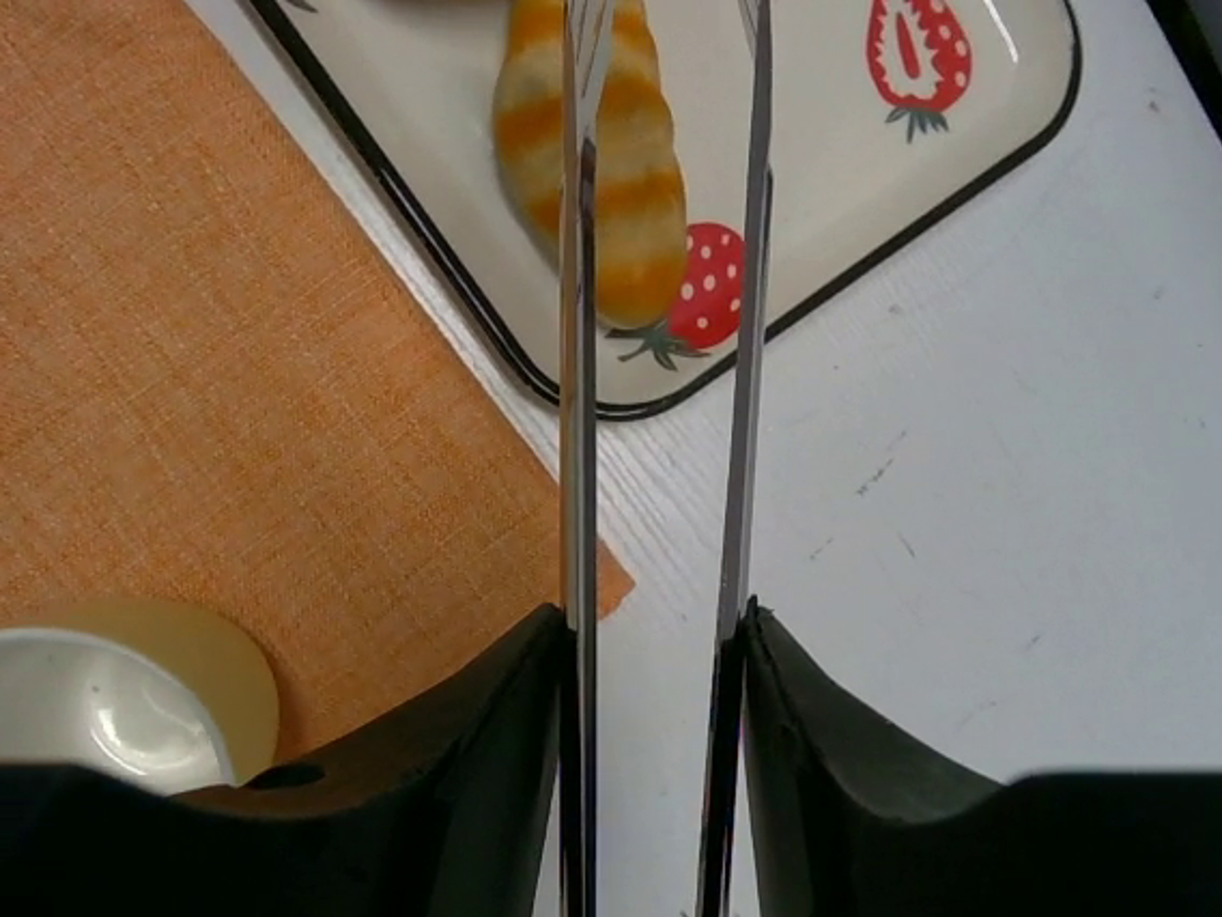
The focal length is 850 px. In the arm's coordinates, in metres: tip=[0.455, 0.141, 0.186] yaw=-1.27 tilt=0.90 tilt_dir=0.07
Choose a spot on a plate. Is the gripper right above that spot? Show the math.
Plate: pixel (911, 102)
Going straight down, the gripper lands at: (553, 569)
Gap right in the picture ≈ 0.141 m
Gap up in the picture ≈ 0.184 m
Picture right, in the arm's axes = (cos(yaw), sin(yaw)) = (cos(-1.27), sin(-1.27)) = (0.296, -0.955)
Picture up, in the arm's axes = (-sin(yaw), cos(yaw)) = (0.955, 0.296)
Move = gap right · picture right + gap up · picture up = 0.141 · (0.296, -0.955) + 0.184 · (0.955, 0.296) = (0.217, -0.080) m
New position = tip + move = (0.455, 0.141) + (0.217, -0.080) = (0.672, 0.061) m
Distance to move = √(0.217² + (-0.080)²) = 0.231 m
Lined up (within 0.02 m)? 0.231 ≥ 0.02, so no
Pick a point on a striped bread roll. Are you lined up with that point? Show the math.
Striped bread roll: pixel (642, 220)
Going straight down, the gripper lands at: (553, 569)
Gap right in the picture ≈ 0.026 m
Gap up in the picture ≈ 0.115 m
Picture right, in the arm's axes = (cos(yaw), sin(yaw)) = (cos(-1.27), sin(-1.27)) = (0.296, -0.955)
Picture up, in the arm's axes = (-sin(yaw), cos(yaw)) = (0.955, 0.296)
Move = gap right · picture right + gap up · picture up = 0.026 · (0.296, -0.955) + 0.115 · (0.955, 0.296) = (0.118, 0.009) m
New position = tip + move = (0.455, 0.141) + (0.118, 0.009) = (0.573, 0.150) m
Distance to move = √(0.118² + 0.009²) = 0.118 m
Lined up (within 0.02 m)? 0.118 ≥ 0.02, so no
